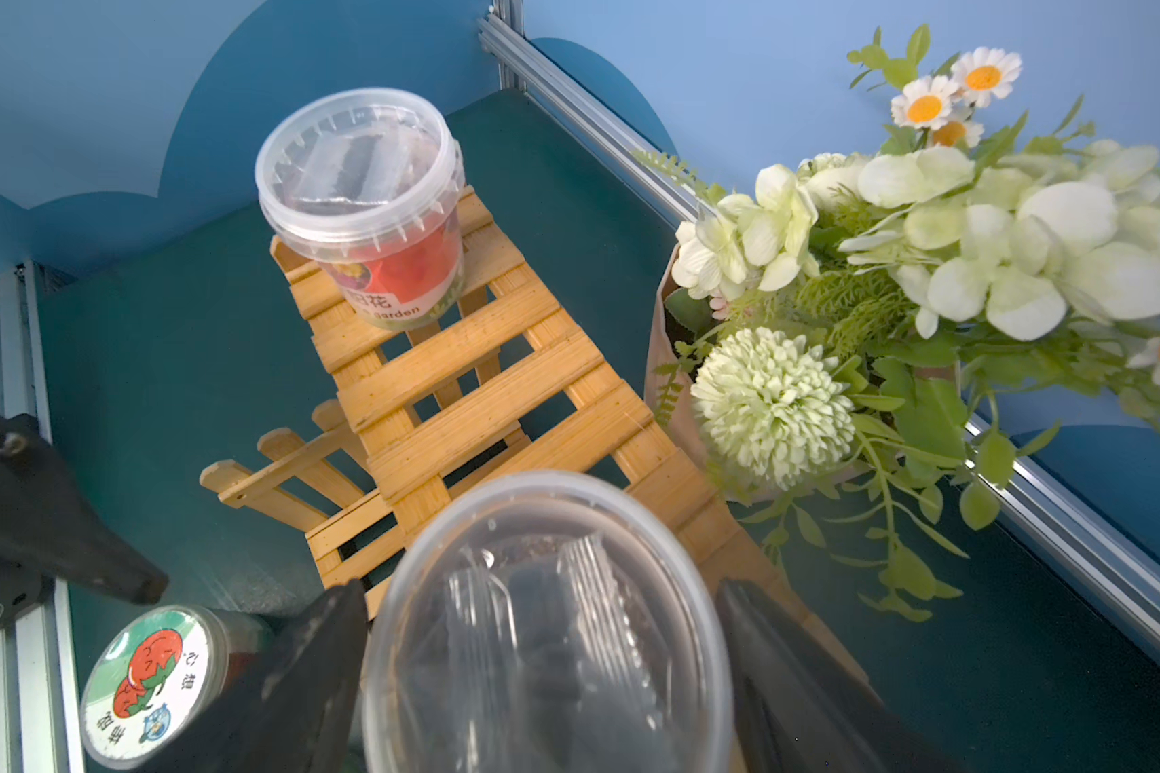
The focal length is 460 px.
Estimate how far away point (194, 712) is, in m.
0.07
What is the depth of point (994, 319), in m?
0.16
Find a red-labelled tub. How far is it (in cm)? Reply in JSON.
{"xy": [374, 203], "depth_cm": 14.9}
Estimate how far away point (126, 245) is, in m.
0.61
